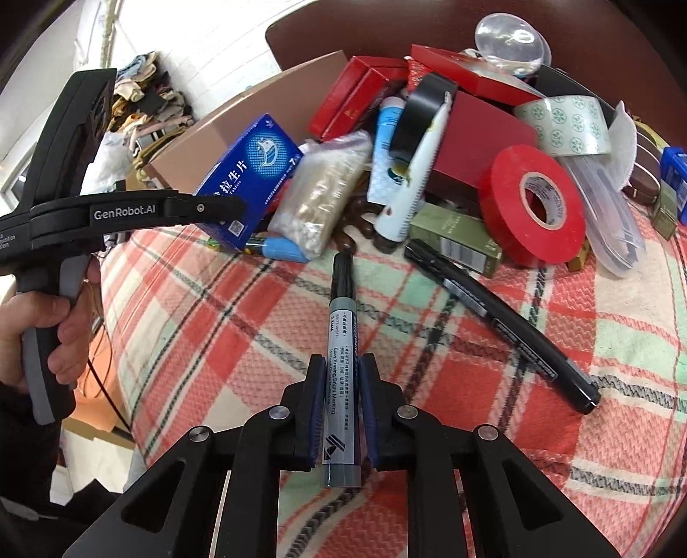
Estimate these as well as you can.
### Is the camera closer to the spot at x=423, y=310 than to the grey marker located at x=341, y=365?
No.

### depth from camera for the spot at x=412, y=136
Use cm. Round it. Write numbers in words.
Thirteen centimetres.

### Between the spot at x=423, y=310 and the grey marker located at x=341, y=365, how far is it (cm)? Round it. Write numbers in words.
Six centimetres.

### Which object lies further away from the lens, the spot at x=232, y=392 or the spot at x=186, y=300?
The spot at x=186, y=300.

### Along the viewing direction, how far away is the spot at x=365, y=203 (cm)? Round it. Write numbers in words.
Twenty centimetres.

